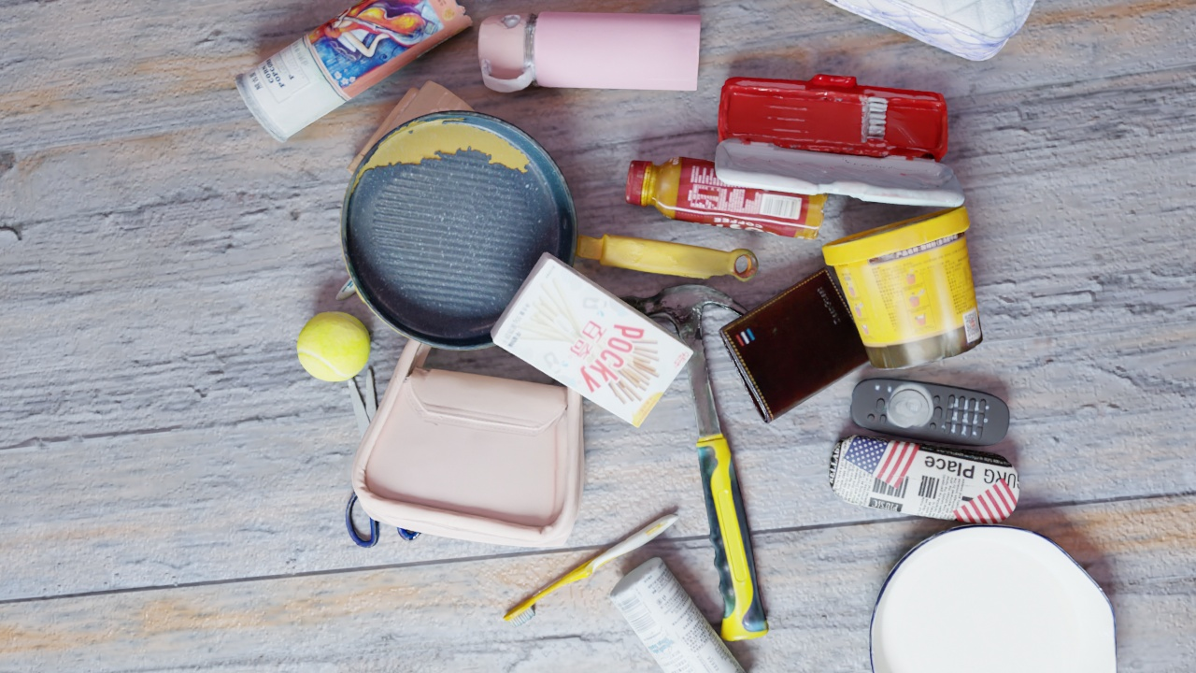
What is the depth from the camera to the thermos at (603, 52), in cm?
77.3
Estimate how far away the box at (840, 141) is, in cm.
73.9
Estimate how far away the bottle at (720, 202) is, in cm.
76.9
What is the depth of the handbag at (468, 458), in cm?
76.6
